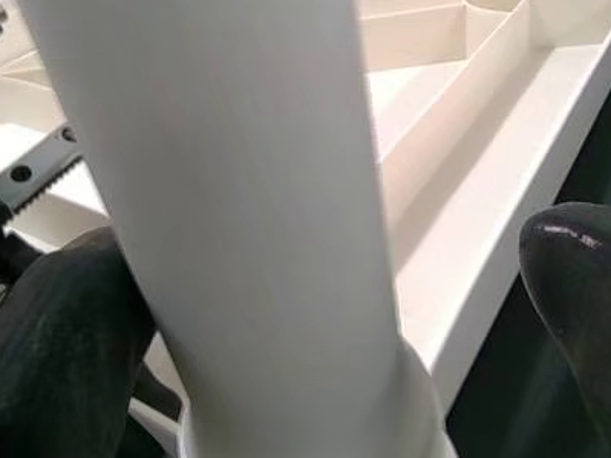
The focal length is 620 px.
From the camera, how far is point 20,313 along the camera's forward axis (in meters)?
0.070

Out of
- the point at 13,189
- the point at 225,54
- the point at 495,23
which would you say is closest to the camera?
the point at 225,54

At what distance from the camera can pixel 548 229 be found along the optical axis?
9.0cm

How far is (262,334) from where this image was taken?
0.076m

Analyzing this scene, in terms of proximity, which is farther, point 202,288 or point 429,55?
point 429,55

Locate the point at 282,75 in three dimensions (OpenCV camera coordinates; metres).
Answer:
(-0.002, -0.016, 0.062)

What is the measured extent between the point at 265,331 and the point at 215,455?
0.93 inches

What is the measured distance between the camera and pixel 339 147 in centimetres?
6.9

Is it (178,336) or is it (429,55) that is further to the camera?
(429,55)

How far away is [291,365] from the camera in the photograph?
3.10 inches

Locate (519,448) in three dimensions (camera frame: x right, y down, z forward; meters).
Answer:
(0.061, 0.062, 0.181)

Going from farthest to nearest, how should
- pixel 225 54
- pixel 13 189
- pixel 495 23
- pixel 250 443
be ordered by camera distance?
pixel 495 23, pixel 13 189, pixel 250 443, pixel 225 54

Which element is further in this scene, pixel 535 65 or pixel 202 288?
pixel 535 65

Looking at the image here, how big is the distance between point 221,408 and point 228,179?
3.4 cm

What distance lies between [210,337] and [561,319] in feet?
0.162

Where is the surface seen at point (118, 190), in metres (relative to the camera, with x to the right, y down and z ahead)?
(-0.021, -0.004, 0.068)

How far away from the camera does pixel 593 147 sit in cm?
28.7

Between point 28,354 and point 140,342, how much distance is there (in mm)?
18

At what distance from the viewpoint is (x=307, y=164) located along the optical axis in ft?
0.220

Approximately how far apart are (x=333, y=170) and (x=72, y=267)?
0.035 metres

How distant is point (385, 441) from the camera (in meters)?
0.084

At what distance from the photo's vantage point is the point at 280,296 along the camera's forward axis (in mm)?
74
